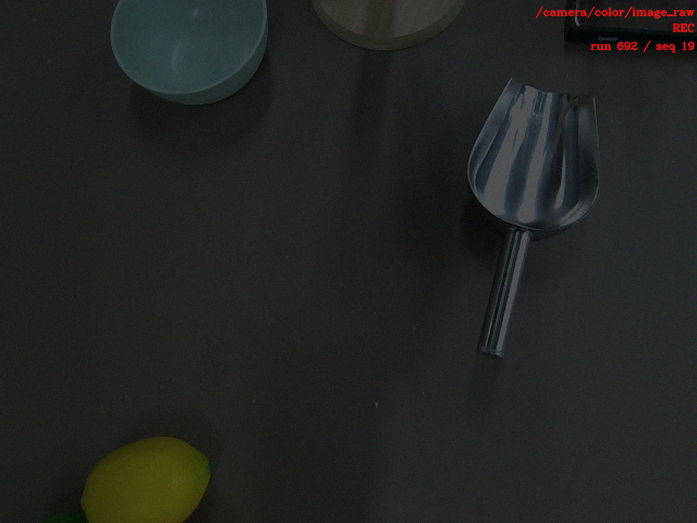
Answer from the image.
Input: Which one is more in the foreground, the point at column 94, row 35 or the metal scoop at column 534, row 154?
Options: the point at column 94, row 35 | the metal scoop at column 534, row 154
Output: the metal scoop at column 534, row 154
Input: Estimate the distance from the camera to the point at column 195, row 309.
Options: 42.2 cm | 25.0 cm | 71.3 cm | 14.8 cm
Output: 42.2 cm
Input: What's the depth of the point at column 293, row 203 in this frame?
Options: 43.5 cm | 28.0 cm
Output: 43.5 cm
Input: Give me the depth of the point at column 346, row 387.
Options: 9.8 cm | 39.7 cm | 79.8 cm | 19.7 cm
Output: 39.7 cm
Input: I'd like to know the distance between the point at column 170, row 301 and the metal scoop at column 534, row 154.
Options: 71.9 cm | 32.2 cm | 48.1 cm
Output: 32.2 cm
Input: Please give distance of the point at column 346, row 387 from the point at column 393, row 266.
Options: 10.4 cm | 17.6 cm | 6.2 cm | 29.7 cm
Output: 10.4 cm
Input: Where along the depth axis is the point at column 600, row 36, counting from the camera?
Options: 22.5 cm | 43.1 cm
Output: 43.1 cm
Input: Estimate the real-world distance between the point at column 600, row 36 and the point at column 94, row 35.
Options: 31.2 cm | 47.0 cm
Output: 47.0 cm
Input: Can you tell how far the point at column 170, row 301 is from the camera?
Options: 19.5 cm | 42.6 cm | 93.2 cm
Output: 42.6 cm
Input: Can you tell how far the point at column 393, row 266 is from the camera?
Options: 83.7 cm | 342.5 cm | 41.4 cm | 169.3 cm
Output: 41.4 cm
